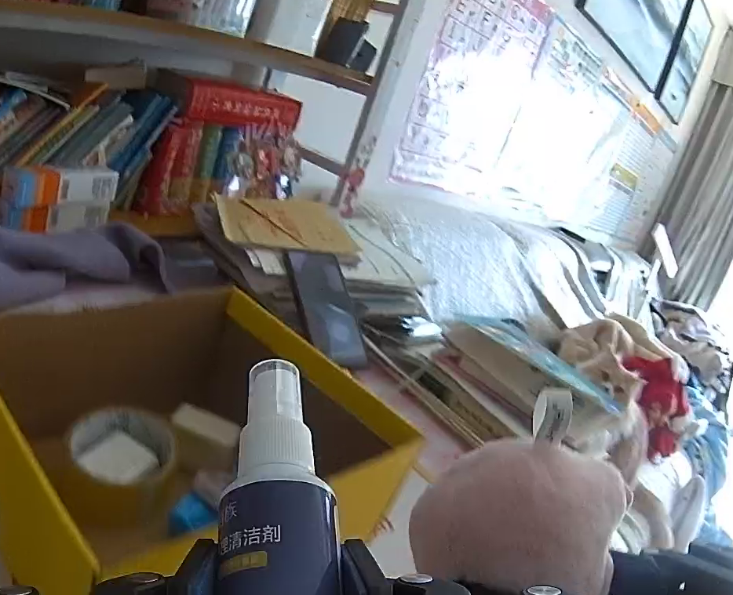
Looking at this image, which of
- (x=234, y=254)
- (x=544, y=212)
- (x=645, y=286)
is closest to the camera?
(x=234, y=254)

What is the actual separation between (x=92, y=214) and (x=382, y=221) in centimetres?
67.0

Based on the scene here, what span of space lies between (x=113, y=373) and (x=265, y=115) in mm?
603

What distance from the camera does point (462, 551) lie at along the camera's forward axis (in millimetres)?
181

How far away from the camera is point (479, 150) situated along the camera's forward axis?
169.7cm

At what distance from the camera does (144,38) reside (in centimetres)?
67.1

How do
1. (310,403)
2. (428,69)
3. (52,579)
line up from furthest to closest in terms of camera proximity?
(428,69) → (310,403) → (52,579)

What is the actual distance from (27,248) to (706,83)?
362.8cm

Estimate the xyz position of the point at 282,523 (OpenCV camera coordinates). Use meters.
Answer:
(-0.018, 0.050, 0.124)

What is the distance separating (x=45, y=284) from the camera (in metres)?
0.57

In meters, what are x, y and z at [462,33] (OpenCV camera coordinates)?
(0.262, -0.692, 1.403)

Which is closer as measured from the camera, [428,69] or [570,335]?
[428,69]

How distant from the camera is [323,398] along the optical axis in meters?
0.42

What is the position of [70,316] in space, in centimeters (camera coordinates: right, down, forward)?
(-20.1, 0.7, 36.5)

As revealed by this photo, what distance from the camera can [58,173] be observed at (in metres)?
0.62

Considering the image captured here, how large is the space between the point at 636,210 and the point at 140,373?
3.12 metres

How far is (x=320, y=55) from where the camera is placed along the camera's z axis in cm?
83.6

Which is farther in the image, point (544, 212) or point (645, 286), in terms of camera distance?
point (645, 286)

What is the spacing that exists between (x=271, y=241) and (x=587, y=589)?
600 millimetres

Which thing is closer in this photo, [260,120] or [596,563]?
[596,563]

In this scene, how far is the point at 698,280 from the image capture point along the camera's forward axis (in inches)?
127.84

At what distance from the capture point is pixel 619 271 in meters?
2.49

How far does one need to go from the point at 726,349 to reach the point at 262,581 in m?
3.32
